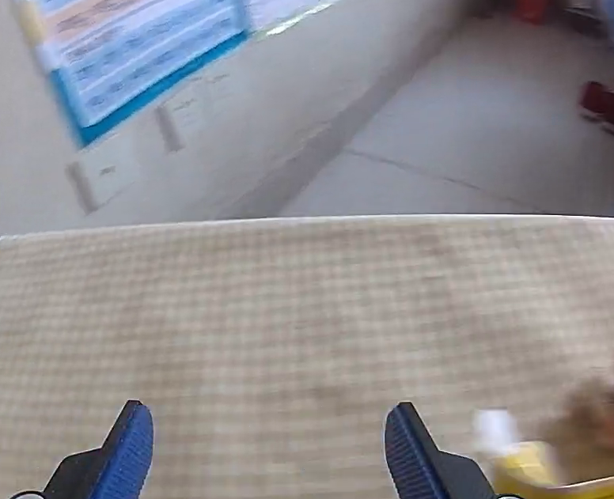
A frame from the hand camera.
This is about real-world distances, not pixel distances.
Query: Tell me the distance between the point at x=460, y=239 and the point at x=104, y=97. Reply in plain English.
Result: The vector from the point at x=460, y=239 to the point at x=104, y=97 has a length of 52.3 centimetres.
Query: Tell me the distance between the point at x=33, y=432 and the point at x=331, y=168. Reply in plain English.
Result: The vector from the point at x=33, y=432 to the point at x=331, y=168 has a length of 101.8 centimetres.
Query: Tell me the distance between the point at x=451, y=198 and the point at x=563, y=366. Reply in plain English.
Result: The vector from the point at x=451, y=198 to the point at x=563, y=366 has a length of 86.4 centimetres.
Query: Work out whether the point at x=563, y=366 or the point at x=26, y=353 is the more distant one. Reply in plain English.
Result: Measured from the camera, the farther of the point at x=563, y=366 and the point at x=26, y=353 is the point at x=26, y=353.
Query: The point at x=460, y=239 is how far from the camera? Reply in plain English.
Result: From the lens, the point at x=460, y=239 is about 33.0 centimetres away.
Query: The point at x=104, y=97 or the point at x=33, y=432: which one is nearer the camera? Reply in plain English.
Result: Of the point at x=33, y=432 and the point at x=104, y=97, the one nearer the lens is the point at x=33, y=432.
Query: Tell me the distance from the viewpoint to the point at x=331, y=168. Reply in plain English.
Result: The point at x=331, y=168 sits 119.2 centimetres from the camera.
